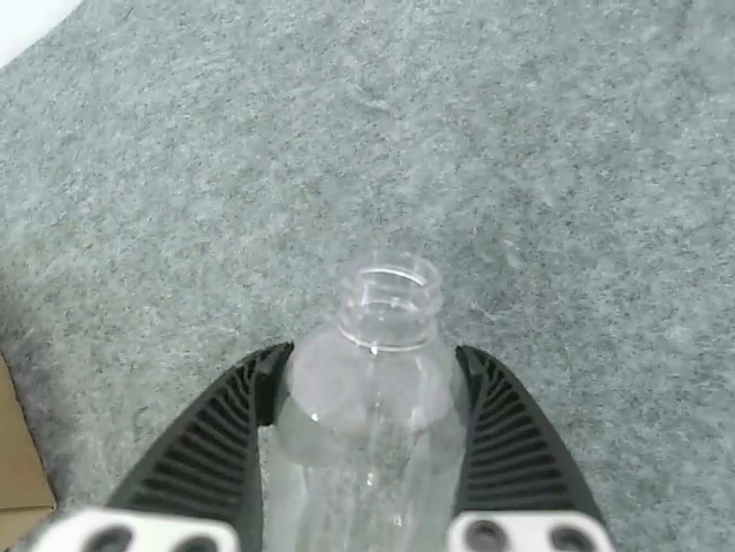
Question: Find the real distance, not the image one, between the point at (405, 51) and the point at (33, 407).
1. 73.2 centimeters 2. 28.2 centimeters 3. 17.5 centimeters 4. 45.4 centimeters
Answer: 2

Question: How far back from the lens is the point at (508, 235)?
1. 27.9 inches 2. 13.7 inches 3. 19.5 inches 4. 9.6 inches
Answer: 4

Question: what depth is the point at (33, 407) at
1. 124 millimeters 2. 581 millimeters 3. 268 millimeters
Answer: 3

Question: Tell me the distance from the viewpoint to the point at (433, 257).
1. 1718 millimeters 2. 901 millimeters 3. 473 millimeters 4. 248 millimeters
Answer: 4

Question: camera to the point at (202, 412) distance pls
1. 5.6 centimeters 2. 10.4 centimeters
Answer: 2

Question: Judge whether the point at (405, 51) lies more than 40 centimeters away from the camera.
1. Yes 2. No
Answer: 2

